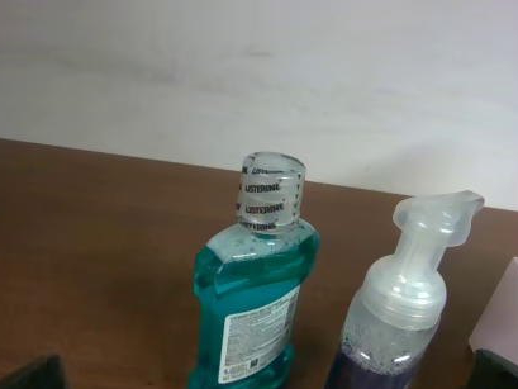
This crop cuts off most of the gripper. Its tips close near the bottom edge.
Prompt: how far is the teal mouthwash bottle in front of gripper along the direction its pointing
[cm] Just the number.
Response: 10.5

